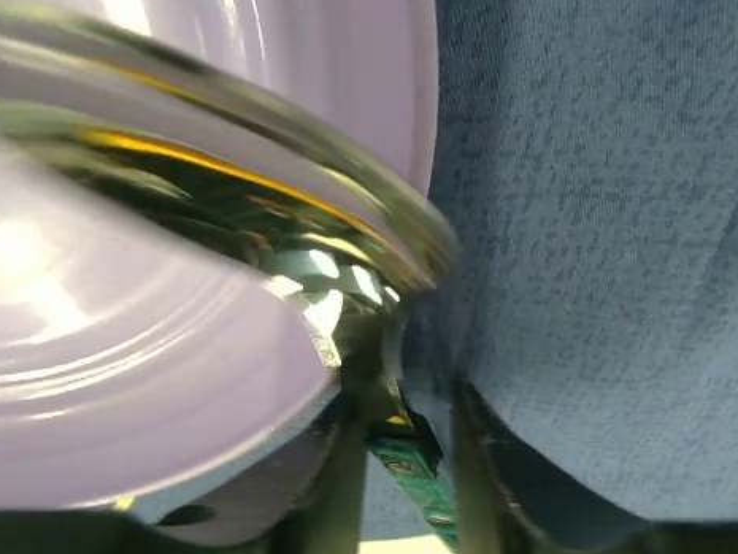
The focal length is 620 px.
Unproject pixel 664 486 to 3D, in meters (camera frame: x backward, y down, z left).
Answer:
(-0.180, 0.064, -0.090)

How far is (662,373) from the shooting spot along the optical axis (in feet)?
0.466

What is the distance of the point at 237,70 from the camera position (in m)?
0.094

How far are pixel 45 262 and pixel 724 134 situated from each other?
12.2 centimetres

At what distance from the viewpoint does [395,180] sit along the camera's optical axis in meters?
0.102

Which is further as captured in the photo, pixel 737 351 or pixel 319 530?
pixel 737 351

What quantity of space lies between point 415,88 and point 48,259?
7.5 centimetres

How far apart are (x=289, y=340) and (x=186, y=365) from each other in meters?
0.025

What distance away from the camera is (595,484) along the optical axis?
181 mm

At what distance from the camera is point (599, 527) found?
6.5 cm

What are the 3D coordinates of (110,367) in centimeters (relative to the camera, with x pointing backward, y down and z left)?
(-13.7, 2.0, 5.5)

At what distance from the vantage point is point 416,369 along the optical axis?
0.144 m

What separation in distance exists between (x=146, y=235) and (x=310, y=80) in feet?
0.138

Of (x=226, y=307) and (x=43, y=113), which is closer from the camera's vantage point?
(x=43, y=113)

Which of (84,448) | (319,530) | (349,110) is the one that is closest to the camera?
(319,530)

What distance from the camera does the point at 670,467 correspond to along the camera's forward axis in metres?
0.172

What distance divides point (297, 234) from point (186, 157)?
2.0cm

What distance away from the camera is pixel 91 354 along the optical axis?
13.6 centimetres

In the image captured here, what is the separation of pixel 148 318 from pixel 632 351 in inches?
4.12

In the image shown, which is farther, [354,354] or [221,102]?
[354,354]

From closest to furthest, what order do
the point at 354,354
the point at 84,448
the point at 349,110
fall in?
the point at 349,110
the point at 354,354
the point at 84,448

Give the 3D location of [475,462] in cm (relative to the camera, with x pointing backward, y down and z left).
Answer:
(-9.5, 2.9, -1.7)

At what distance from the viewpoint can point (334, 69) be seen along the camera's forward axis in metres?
0.092
